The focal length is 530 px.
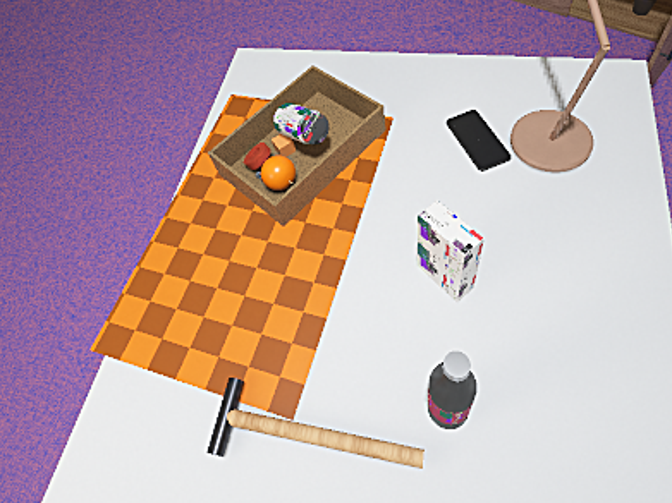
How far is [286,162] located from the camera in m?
0.992

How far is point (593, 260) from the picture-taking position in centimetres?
89.9

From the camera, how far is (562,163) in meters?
0.969

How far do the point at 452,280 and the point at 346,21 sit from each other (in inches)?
73.95

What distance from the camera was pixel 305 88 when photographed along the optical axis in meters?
1.110

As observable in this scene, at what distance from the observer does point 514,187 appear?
0.980 metres

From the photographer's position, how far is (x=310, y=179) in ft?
3.187

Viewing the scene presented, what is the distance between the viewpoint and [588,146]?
97.9 centimetres

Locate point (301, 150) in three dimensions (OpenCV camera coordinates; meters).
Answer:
(-0.073, -0.213, 1.079)

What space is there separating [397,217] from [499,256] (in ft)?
0.625

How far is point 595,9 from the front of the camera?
2.404 feet

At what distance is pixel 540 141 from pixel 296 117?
18.39 inches

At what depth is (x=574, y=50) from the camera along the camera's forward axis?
2.082 meters

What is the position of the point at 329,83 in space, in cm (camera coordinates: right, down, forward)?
(-1.5, -35.9, 108.6)

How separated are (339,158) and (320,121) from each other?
0.082m

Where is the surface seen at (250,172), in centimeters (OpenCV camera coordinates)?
(-17.9, -16.5, 107.0)
